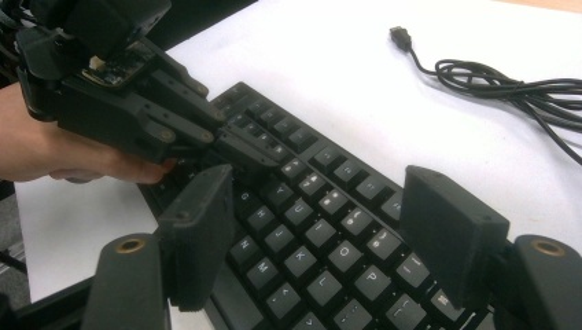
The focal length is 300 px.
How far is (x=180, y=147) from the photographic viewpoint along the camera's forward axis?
0.169 metres

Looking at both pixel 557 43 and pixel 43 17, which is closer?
pixel 43 17

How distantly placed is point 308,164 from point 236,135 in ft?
0.169

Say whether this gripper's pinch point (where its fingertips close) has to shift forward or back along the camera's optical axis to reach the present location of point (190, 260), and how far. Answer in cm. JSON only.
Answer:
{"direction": "back", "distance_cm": 4.5}

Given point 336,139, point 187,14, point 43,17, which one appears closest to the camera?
point 43,17

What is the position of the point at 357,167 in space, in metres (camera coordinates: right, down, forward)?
(0.042, 0.001, 0.189)

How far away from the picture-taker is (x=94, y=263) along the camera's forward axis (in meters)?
0.211

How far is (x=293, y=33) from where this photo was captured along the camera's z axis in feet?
1.209

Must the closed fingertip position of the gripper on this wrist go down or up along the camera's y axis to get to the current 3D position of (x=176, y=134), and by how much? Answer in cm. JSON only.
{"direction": "up", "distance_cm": 2.4}

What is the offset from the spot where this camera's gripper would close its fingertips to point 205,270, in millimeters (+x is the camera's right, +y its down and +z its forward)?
(-29, 19, -41)

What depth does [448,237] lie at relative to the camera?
0.251 feet

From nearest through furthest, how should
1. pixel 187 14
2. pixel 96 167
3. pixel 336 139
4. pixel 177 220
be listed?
pixel 177 220, pixel 96 167, pixel 336 139, pixel 187 14

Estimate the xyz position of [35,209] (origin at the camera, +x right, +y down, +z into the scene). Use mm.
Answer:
(-223, 39, 258)

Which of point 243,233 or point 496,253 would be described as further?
point 243,233

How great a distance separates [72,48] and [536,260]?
7.84 inches

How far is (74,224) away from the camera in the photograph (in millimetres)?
238

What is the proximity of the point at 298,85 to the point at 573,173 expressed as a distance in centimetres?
21.8

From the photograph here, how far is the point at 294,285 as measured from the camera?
0.155m

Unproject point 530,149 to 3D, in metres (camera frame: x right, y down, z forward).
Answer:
(0.161, -0.011, 0.199)

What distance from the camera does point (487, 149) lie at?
205mm

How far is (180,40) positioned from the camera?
45.0 cm

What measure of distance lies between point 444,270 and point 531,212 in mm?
136

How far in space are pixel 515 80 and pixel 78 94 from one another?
0.280 m

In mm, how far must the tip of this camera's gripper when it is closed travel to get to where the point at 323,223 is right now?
64

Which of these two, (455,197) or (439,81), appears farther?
(439,81)

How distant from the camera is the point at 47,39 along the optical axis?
148 millimetres

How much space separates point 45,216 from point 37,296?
0.075 meters
